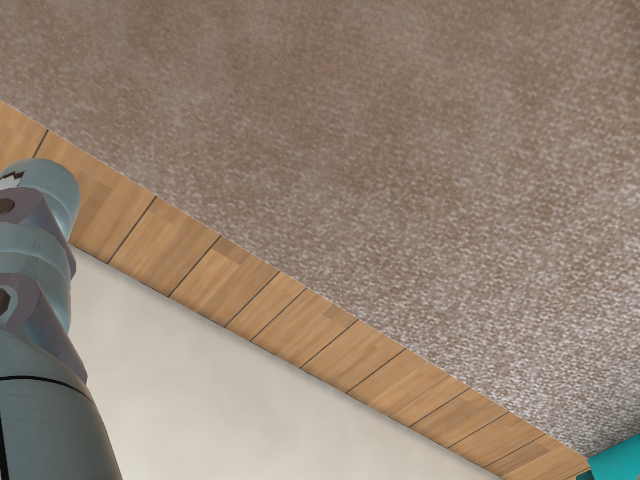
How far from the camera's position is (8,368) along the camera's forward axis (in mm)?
72

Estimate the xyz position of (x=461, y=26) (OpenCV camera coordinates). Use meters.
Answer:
(0.087, -0.132, 0.339)

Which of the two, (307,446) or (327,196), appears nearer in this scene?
(327,196)

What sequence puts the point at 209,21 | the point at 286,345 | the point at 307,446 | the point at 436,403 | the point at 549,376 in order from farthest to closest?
the point at 436,403 → the point at 286,345 → the point at 307,446 → the point at 549,376 → the point at 209,21

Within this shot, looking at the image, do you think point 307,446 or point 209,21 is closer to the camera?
point 209,21

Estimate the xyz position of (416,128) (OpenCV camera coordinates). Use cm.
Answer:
(6.7, -7.7, 38.1)

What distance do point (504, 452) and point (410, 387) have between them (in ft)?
1.581

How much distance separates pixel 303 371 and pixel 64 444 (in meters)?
1.639

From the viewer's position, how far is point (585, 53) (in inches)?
13.64

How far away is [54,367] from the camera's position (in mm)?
75

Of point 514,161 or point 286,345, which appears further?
point 286,345

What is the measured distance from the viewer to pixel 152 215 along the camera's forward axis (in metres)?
1.339

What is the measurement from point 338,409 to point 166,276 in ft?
2.131

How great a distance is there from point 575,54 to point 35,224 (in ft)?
1.124

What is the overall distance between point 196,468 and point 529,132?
3.651ft

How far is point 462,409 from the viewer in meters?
1.745

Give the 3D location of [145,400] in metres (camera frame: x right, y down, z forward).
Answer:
(-0.398, 0.366, 1.255)

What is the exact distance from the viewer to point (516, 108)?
0.370 m

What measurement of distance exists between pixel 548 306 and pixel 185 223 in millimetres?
1025

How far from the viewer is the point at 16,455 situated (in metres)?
0.061

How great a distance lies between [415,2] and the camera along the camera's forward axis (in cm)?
33.2

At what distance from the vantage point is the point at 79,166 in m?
1.264

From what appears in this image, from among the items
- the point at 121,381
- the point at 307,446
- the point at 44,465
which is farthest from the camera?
the point at 307,446
